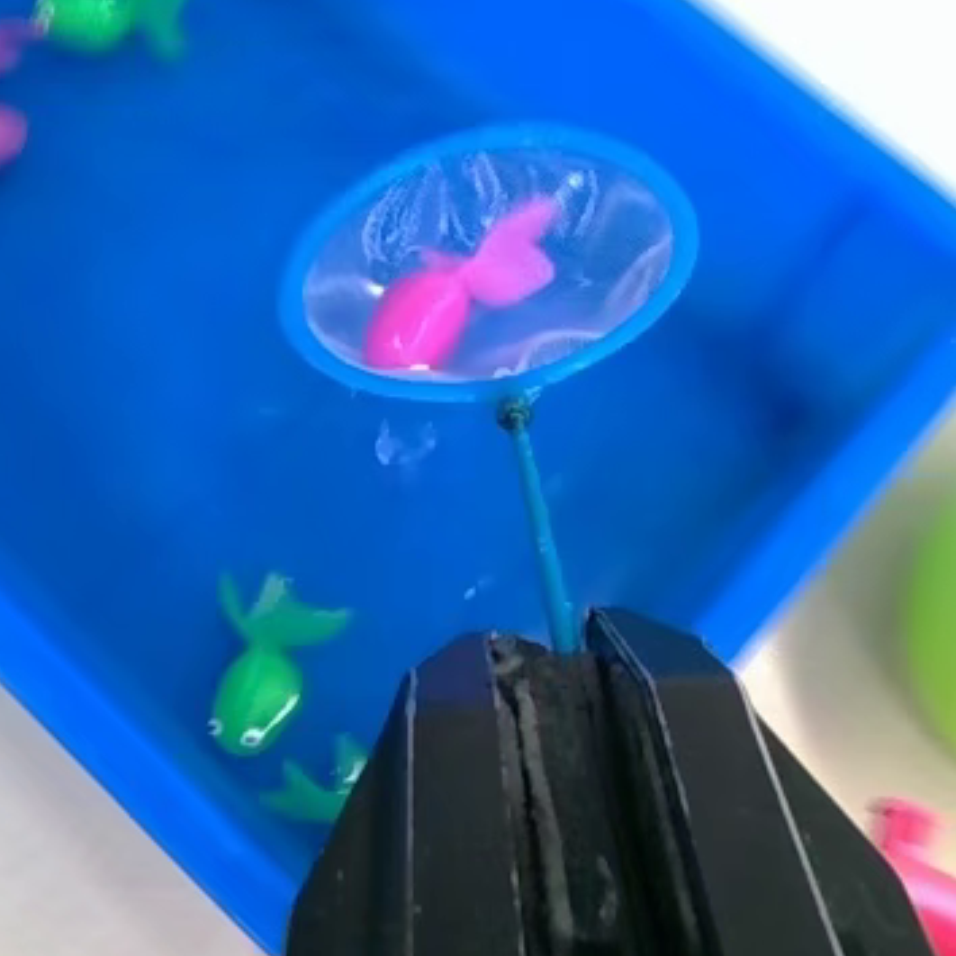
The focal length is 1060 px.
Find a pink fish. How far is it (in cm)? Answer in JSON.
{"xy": [417, 325], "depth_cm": 20.5}
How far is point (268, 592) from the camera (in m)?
0.234
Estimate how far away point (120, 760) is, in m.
0.154
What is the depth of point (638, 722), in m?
0.071
